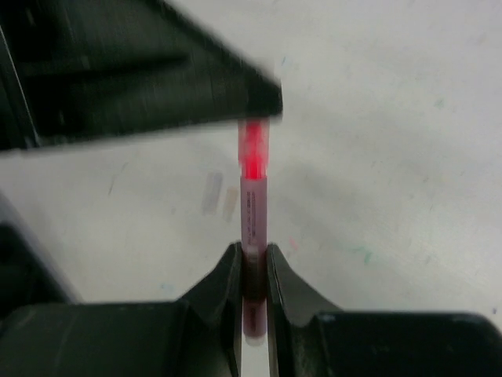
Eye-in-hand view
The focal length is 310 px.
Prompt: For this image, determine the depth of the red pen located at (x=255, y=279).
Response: The red pen located at (x=255, y=279) appears at a camera distance of 123 mm.

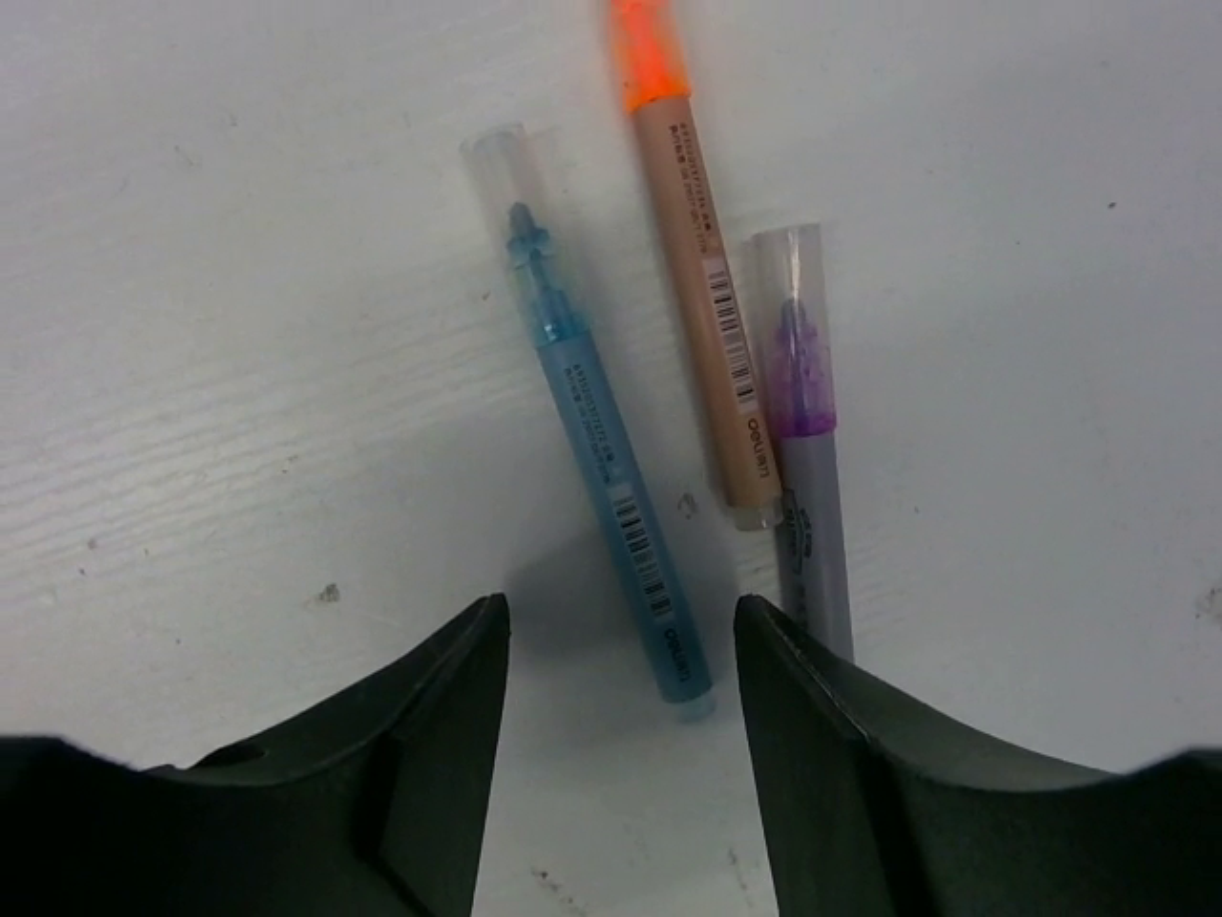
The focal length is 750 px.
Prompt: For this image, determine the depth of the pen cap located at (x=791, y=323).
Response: The pen cap located at (x=791, y=323) appears at a camera distance of 140 mm.

